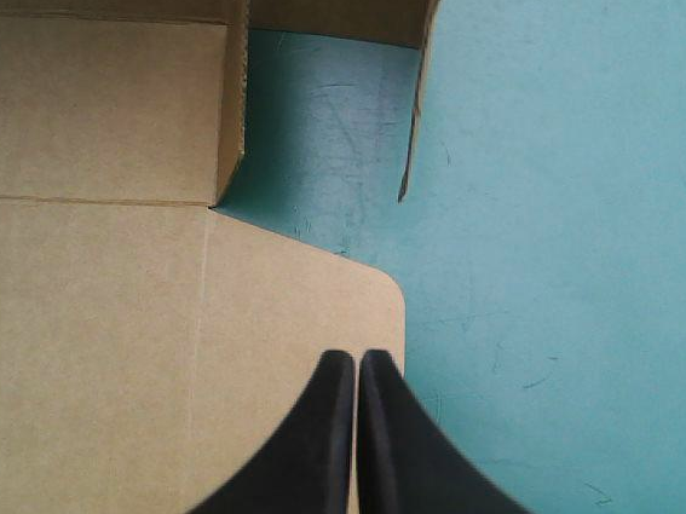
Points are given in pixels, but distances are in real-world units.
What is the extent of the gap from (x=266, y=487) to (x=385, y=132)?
245 mm

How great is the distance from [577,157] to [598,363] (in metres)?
0.098

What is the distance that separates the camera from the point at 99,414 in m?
0.276

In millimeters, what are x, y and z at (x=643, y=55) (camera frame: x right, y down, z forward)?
(150, -101, 297)

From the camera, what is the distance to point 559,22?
0.302 meters

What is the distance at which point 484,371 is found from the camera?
278 millimetres

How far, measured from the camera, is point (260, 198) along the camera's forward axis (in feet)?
0.967

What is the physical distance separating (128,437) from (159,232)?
3.69 inches

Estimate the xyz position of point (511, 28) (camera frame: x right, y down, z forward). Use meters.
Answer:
(0.086, -0.117, 0.303)

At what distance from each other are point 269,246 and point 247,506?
0.732 ft

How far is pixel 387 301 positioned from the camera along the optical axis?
0.284 metres

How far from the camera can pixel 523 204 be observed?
289 millimetres

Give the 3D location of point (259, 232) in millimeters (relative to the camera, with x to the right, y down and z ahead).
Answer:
(-40, -12, 290)

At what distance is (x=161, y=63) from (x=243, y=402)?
173mm

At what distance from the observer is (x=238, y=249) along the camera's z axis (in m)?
0.287

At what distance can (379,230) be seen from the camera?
0.290 metres

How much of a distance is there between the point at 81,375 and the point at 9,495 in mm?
59

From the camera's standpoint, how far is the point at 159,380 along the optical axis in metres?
0.277
